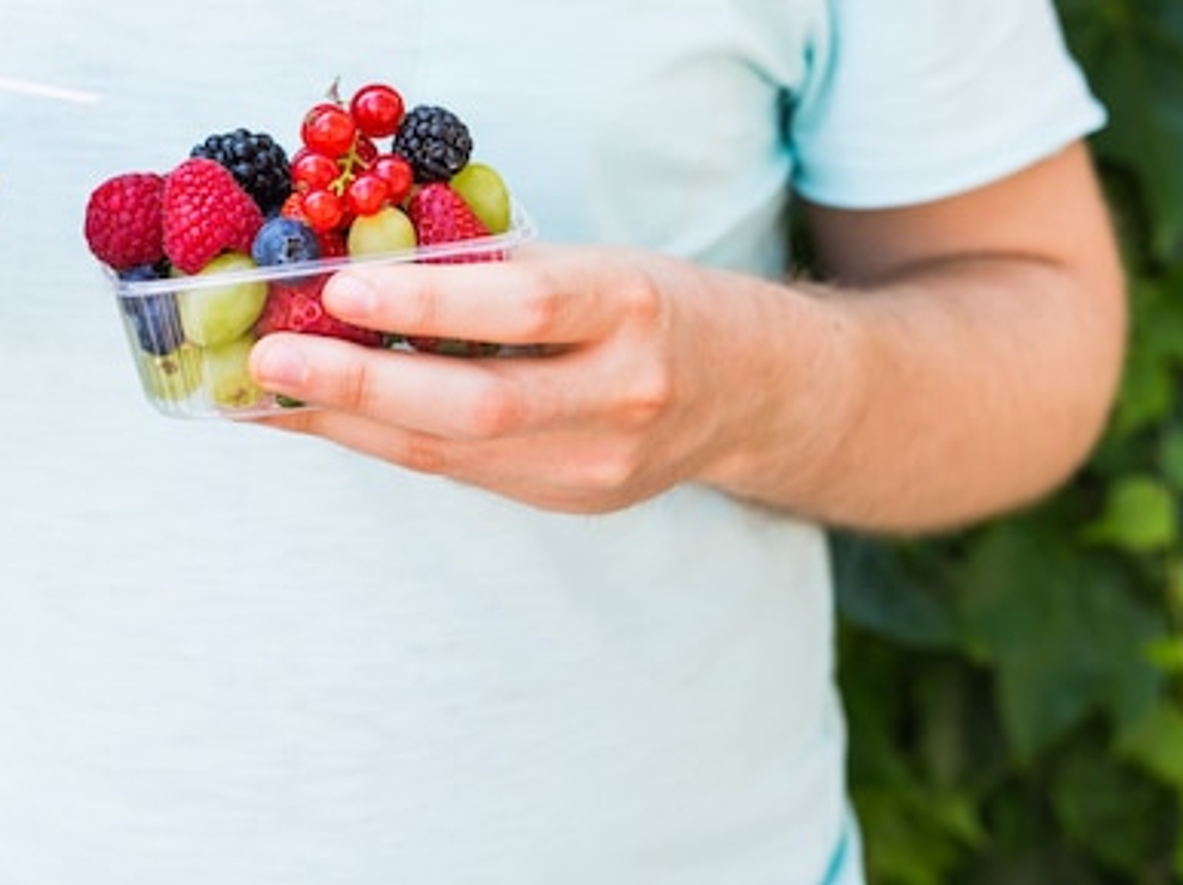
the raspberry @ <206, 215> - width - 3 centimeters
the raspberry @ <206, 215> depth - 88 centimeters
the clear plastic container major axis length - 12 centimeters
